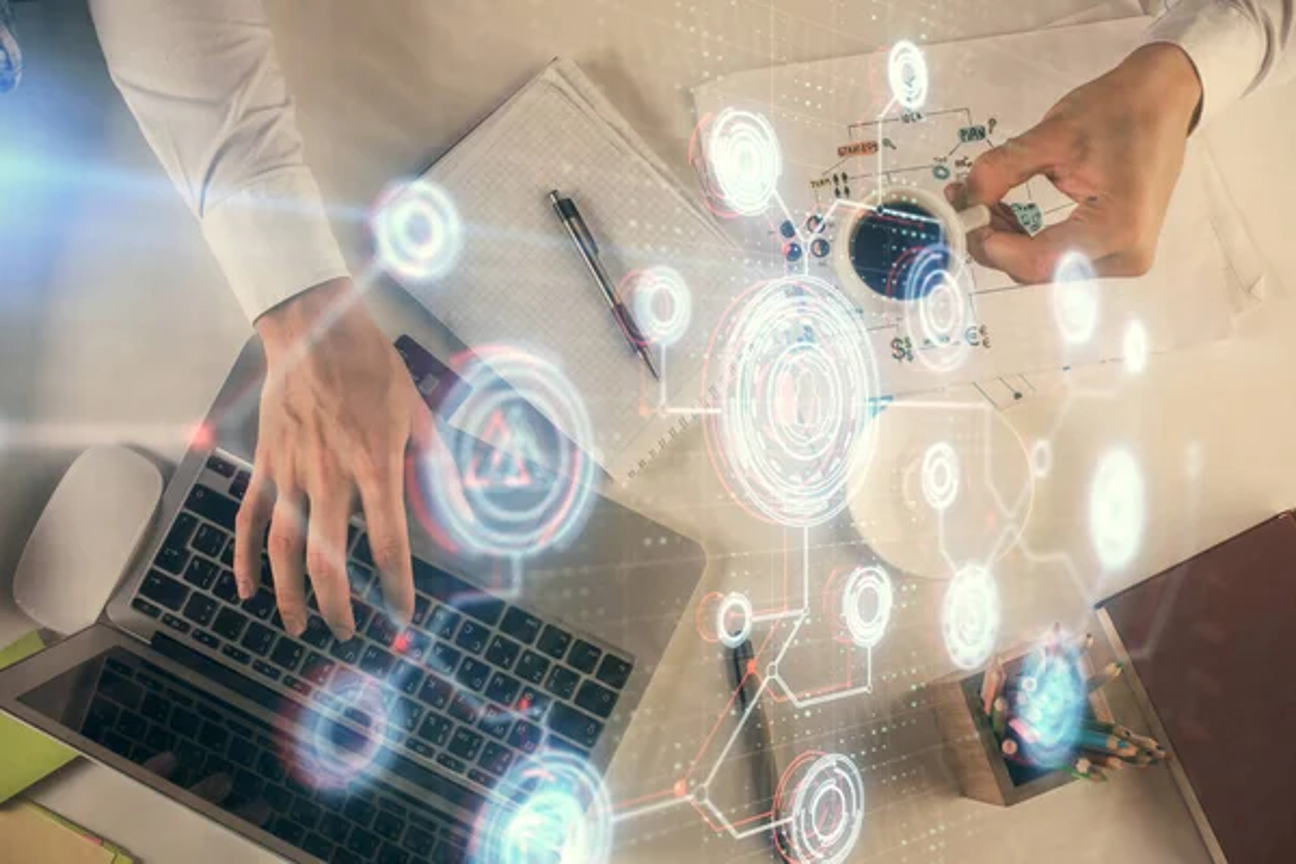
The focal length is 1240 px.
Query: The white computer mouse — real length? Give it in centimeters.
Result: It's about 10.9 cm long.
Query: Would you mind estimating how wide the spiral notebook is? Give it in centimeters.
Result: That'd be about 17.5 cm.
Query: I need the width of the white computer mouse. Give it in centimeters.
Result: Probably around 5.6 cm.
Query: Length of the laptop keyboard seen at <417, 672>? Give it in centimeters.
Result: Approximately 26.8 cm.
Query: Estimate the physical length of the ballpoint pen seen at <601, 275> from the picture. Give it in centimeters.
Result: Estimated 13.1 cm.
